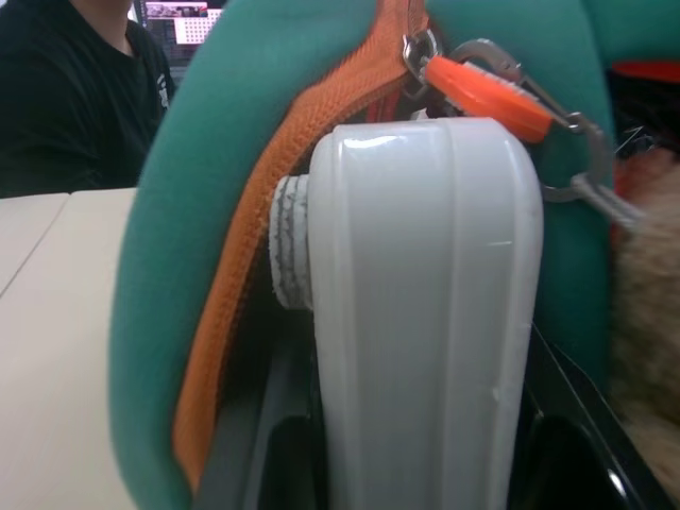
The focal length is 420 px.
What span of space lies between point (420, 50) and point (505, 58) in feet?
0.054

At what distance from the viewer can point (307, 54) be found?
0.245ft

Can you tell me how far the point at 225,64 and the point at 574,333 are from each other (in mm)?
79

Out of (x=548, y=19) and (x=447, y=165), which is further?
(x=548, y=19)

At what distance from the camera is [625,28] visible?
0.262ft

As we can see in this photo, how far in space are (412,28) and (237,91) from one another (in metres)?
0.040

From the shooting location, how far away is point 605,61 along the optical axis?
8.1 cm

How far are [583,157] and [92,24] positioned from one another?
1031 mm

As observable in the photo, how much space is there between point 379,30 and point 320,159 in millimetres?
40

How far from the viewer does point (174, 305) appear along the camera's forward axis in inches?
2.61

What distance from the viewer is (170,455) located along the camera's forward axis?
68 millimetres

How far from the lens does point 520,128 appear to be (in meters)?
0.074

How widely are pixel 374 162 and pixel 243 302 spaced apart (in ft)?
0.097

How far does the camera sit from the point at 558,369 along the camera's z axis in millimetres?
63

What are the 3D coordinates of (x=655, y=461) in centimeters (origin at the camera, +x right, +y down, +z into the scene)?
(4.9, 3.2, 6.4)

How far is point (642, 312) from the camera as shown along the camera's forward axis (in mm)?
70

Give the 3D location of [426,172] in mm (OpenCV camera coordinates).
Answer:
(12, -11, 57)

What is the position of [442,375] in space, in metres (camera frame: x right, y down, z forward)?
(0.014, 0.016, 0.058)

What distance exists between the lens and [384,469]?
6.1 cm
